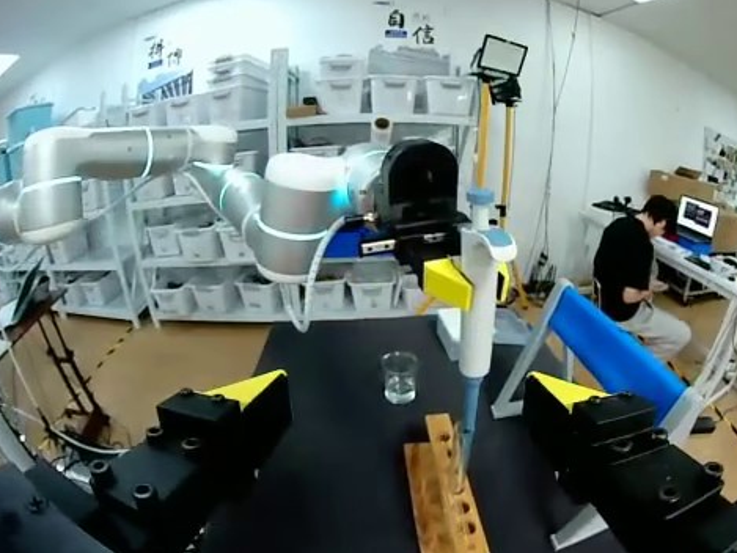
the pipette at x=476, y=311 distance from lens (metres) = 0.2
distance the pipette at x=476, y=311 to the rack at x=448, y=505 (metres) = 0.3
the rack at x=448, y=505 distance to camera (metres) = 0.3
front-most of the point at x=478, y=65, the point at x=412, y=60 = point at x=478, y=65
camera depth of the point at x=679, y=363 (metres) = 1.4
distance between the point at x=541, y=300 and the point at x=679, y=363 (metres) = 1.3
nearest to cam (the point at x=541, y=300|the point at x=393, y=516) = point at x=393, y=516
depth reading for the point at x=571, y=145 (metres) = 2.2
